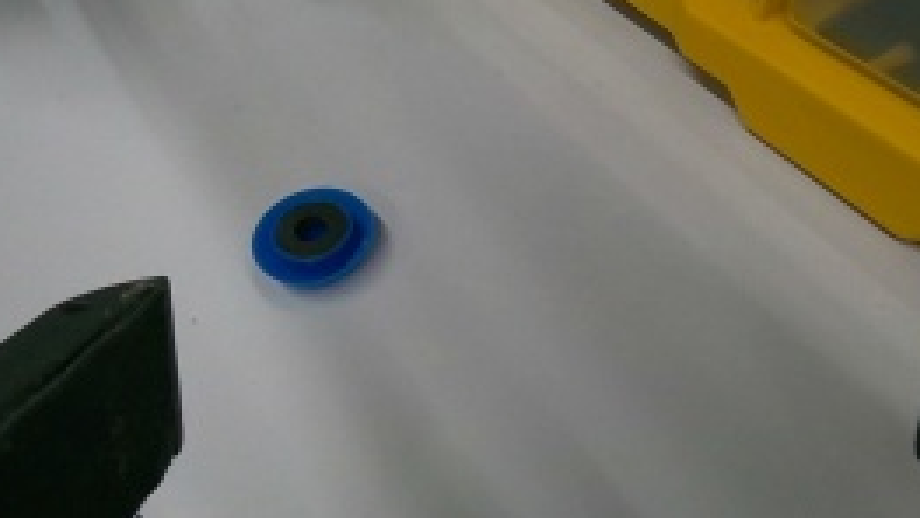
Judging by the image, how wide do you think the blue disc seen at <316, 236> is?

around 3.0 cm

